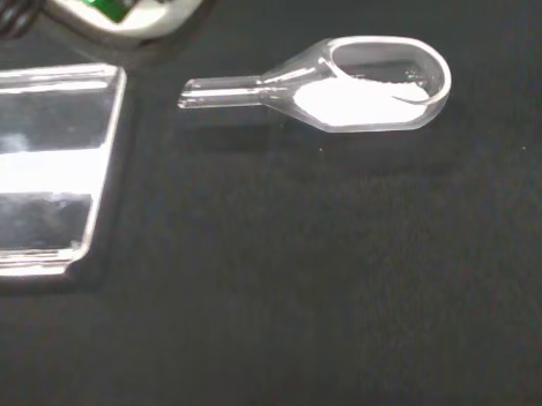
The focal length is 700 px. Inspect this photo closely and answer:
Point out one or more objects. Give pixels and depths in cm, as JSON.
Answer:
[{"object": "weighing funnel", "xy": [361, 85], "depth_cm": 27.1}]

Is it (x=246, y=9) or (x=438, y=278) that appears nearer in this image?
(x=438, y=278)

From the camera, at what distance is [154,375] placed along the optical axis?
238mm

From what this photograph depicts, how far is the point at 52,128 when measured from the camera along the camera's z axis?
0.304m

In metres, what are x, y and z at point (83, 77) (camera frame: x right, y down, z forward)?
(-0.082, -0.055, 0.317)

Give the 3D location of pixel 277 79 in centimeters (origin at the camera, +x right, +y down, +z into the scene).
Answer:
(0.3, -4.9, 28.3)

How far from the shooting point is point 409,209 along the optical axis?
0.254m

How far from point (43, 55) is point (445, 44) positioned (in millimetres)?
181

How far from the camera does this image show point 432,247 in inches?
9.62

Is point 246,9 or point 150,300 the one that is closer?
point 150,300

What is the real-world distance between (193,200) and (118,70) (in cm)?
7.9

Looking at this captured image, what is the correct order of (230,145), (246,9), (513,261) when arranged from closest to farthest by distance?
1. (513,261)
2. (230,145)
3. (246,9)

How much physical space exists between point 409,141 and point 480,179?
31 mm

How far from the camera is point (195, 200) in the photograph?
0.274 m

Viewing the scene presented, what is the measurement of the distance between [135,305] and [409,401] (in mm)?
102

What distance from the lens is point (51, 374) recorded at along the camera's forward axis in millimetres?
245

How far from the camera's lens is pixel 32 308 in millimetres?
260

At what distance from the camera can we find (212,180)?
10.93 inches
